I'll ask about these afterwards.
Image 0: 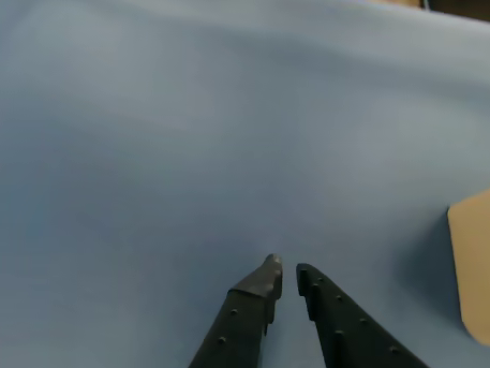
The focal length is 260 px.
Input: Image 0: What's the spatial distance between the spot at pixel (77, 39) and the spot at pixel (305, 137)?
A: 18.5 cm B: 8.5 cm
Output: A
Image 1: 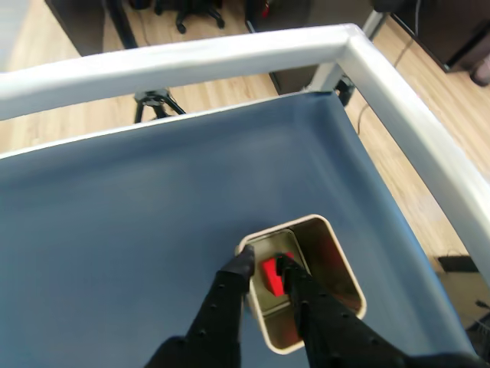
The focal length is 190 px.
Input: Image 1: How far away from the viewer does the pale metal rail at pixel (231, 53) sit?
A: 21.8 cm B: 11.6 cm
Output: A
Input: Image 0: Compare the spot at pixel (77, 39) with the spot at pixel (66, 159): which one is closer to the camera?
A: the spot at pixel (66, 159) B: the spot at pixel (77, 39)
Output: A
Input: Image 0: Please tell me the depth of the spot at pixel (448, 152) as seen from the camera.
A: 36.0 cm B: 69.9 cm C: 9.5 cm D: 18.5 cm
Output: D
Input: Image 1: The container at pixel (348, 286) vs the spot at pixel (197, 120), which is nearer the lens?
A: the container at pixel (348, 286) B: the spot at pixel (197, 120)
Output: A
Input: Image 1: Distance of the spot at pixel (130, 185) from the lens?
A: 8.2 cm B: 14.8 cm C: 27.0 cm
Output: C
